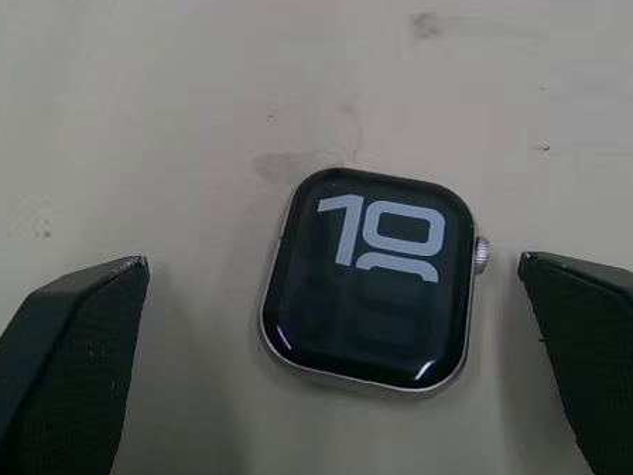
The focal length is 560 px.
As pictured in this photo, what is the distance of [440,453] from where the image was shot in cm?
9.4

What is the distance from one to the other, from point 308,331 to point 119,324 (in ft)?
0.101

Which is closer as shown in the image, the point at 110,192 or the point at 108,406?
the point at 108,406

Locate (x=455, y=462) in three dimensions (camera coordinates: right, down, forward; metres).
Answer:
(0.022, 0.036, 0.093)

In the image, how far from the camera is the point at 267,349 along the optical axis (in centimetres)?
9.7

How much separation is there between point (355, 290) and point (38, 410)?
5.4 cm

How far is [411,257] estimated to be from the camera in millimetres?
101

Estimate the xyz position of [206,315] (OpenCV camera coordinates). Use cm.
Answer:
(-2.0, 1.4, 10.1)

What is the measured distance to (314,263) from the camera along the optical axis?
101 millimetres

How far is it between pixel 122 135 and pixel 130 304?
0.046 m

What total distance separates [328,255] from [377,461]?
3.5 cm

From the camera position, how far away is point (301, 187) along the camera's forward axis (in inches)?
4.36

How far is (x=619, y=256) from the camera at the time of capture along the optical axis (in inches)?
4.27

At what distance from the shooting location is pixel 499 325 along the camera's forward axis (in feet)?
0.339

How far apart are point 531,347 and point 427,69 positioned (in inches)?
2.61

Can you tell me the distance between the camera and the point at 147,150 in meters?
0.118

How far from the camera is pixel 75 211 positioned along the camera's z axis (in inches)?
4.36

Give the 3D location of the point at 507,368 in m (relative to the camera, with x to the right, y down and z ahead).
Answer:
(0.033, 0.023, 0.100)

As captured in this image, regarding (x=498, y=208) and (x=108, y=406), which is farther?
(x=498, y=208)
